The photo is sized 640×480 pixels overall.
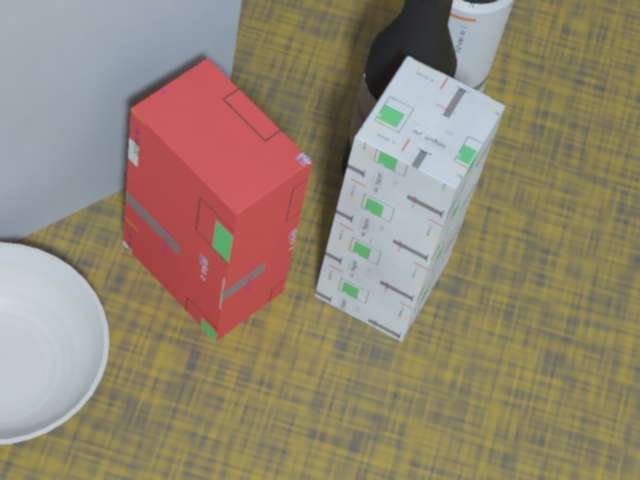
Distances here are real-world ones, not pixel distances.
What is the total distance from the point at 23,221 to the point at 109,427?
159mm

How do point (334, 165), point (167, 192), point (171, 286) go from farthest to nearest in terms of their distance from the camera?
point (334, 165), point (171, 286), point (167, 192)

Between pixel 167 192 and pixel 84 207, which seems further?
pixel 84 207

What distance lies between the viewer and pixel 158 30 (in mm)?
1158

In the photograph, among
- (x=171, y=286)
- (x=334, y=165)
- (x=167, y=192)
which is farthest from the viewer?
(x=334, y=165)

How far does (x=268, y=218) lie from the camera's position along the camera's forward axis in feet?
3.763

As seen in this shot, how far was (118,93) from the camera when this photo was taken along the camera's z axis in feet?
3.908

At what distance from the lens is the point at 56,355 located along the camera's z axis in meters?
1.222

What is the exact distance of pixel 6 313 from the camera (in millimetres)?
1234

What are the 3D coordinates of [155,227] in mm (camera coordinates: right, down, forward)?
(-110, -8, 1213)

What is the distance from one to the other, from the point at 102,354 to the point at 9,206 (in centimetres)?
12.4

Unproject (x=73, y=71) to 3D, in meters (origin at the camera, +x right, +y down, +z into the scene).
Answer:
(-0.154, -0.105, 1.138)

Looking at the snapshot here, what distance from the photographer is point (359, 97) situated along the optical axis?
1254 millimetres

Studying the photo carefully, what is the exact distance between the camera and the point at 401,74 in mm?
1130

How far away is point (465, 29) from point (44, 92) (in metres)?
0.308

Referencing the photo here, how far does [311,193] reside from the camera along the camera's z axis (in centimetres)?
131.9

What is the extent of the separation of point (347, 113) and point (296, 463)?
0.287 metres

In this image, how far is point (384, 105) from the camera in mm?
1117

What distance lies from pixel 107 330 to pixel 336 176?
0.747 ft

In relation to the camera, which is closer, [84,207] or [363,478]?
[363,478]

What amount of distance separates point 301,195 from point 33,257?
0.195 metres

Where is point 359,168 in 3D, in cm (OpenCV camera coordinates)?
(2.4, -4.4, 112.6)
